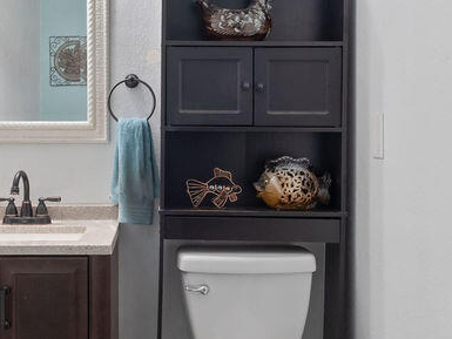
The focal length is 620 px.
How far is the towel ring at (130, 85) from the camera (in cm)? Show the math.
Edge pixels: (106, 99), (157, 99)
True size ≈ 17.5 cm
Apparent size = 157 - 106 = 51 px
Distance from the camera = focal length × true size / apparent size = 620 × 17.5 / 51 = 212.7 cm
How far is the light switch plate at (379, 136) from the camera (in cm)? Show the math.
Edge pixels: (378, 112), (378, 160)
True size ≈ 13.4 cm
Apparent size = 160 - 112 = 48 px
Distance from the camera = focal length × true size / apparent size = 620 × 13.4 / 48 = 173.1 cm
